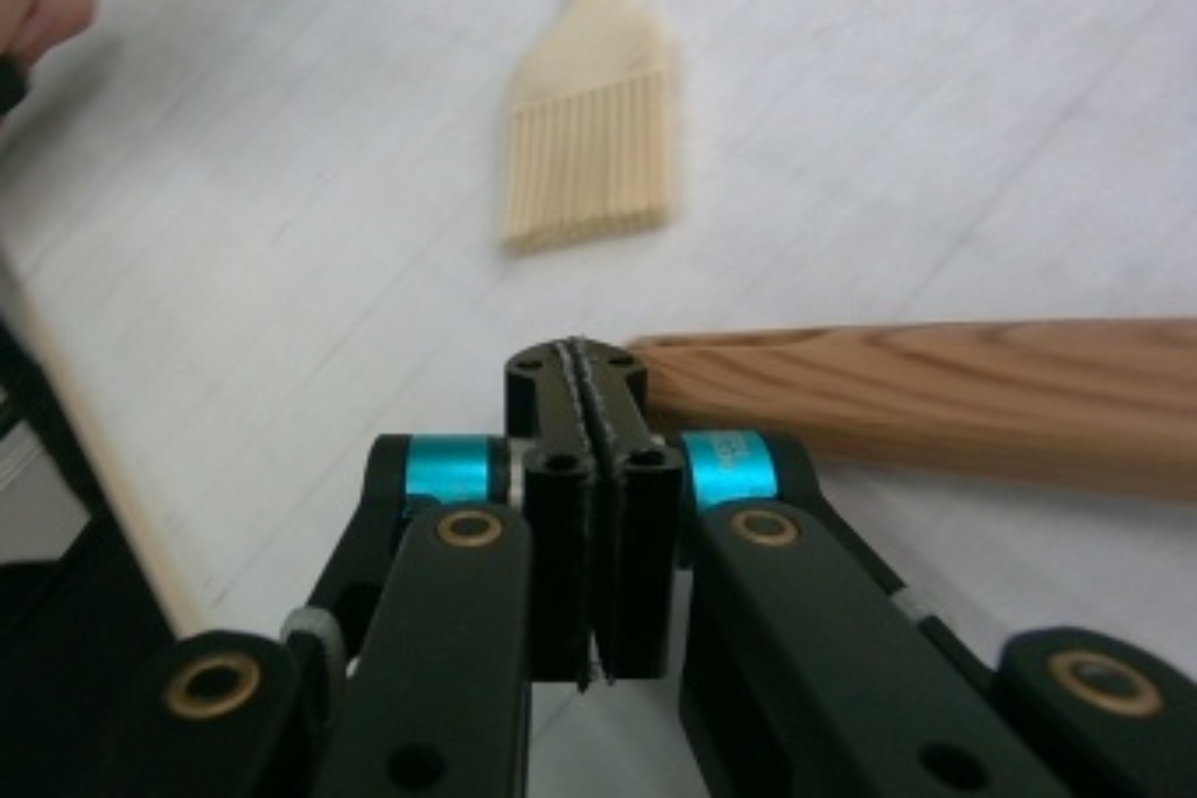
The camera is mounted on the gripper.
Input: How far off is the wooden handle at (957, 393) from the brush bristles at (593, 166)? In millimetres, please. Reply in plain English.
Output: The brush bristles at (593, 166) and the wooden handle at (957, 393) are 67mm apart.
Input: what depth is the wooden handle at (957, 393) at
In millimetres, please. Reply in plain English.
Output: Seen from the camera, the wooden handle at (957, 393) lies at a depth of 90mm.
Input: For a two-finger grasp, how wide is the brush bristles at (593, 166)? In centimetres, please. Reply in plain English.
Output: The physical width of the brush bristles at (593, 166) comes out to 2.8cm.
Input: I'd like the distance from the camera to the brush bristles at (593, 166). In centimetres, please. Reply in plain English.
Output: In camera coordinates, the brush bristles at (593, 166) has a depth of 13.0cm.
